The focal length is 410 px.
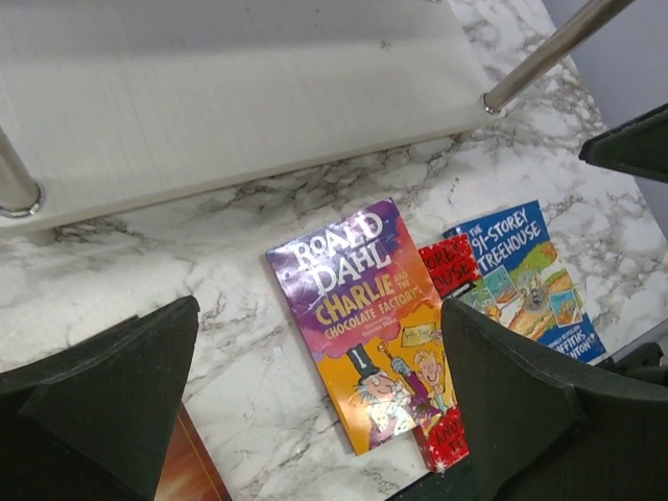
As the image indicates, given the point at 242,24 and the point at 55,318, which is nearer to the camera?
the point at 55,318

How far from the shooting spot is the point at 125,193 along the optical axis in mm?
287

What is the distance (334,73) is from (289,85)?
0.05 meters

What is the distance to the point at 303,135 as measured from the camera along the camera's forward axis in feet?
1.18

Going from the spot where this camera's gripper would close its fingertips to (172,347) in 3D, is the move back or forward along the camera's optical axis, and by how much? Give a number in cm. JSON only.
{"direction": "back", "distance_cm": 2.3}

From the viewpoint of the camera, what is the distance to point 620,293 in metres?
0.57

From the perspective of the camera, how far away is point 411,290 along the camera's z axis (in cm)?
37.8

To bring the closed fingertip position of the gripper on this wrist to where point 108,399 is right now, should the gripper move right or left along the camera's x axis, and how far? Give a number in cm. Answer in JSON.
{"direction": "left", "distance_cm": 4.4}

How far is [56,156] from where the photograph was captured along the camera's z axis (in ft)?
0.91

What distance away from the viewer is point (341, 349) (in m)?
0.36

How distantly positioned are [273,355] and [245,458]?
8.4 cm

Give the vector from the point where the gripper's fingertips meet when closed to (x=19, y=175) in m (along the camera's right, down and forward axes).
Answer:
(-0.176, -0.065, 0.083)

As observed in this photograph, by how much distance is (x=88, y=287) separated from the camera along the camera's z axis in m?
0.32

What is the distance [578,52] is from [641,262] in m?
0.39

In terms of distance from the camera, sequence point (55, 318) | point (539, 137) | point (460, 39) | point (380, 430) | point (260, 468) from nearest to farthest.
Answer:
point (55, 318), point (260, 468), point (380, 430), point (460, 39), point (539, 137)

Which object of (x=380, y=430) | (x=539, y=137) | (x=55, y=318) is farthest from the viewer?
(x=539, y=137)

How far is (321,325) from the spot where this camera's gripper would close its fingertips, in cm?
21.8

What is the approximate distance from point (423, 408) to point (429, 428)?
0.03 meters

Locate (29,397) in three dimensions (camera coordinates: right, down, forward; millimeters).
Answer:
(-51, 24, 68)

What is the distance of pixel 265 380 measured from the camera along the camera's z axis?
348 millimetres

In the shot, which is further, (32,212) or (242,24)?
(242,24)

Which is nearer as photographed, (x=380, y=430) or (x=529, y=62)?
(x=380, y=430)

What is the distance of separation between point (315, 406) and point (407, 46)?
385 millimetres

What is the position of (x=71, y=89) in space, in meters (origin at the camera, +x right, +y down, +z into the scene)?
(-0.194, -0.121, 0.294)

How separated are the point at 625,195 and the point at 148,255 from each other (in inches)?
27.32

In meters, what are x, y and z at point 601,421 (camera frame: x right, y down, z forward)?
(0.039, 0.025, 0.060)

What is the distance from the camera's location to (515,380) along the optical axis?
3.49 inches
